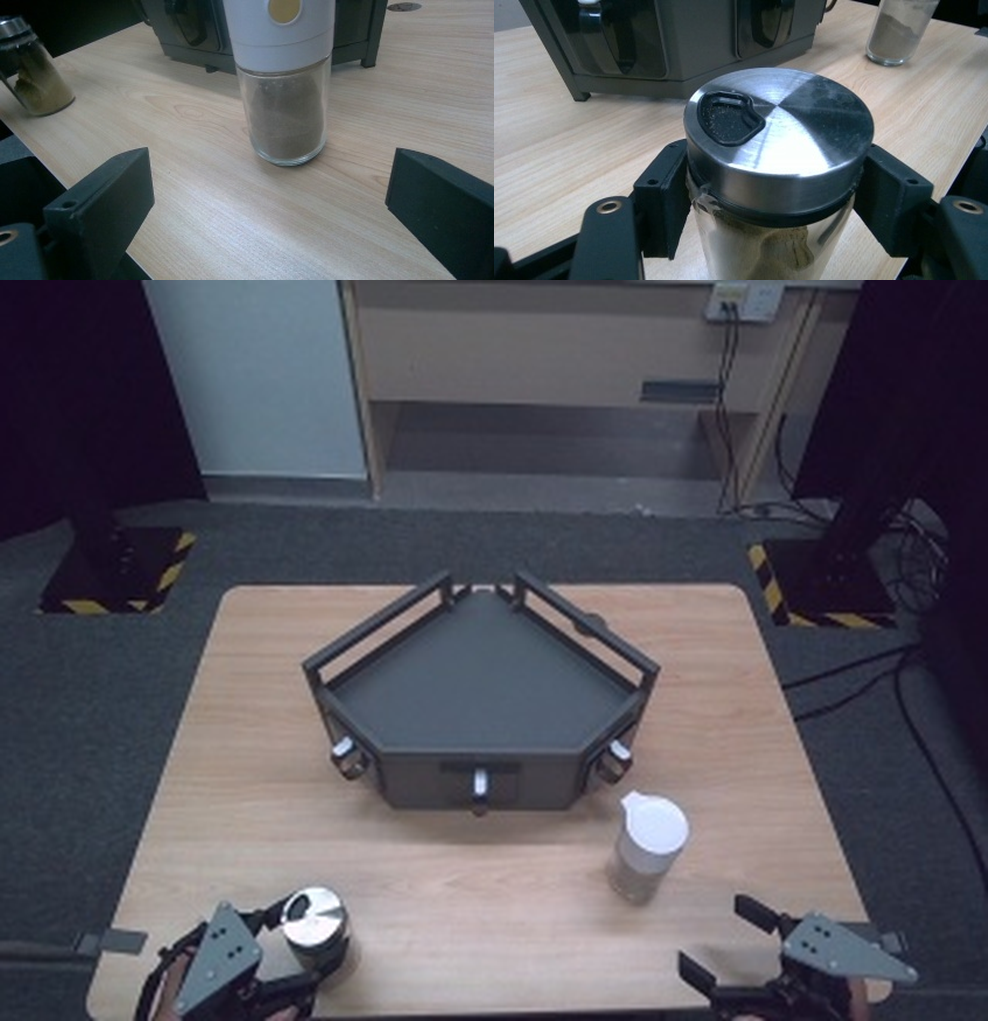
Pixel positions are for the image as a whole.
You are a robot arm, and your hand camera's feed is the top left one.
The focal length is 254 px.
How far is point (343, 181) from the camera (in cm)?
18.2
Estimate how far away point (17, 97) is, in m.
0.32
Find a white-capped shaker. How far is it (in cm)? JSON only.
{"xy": [283, 82], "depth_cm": 14.7}
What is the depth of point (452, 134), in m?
0.20
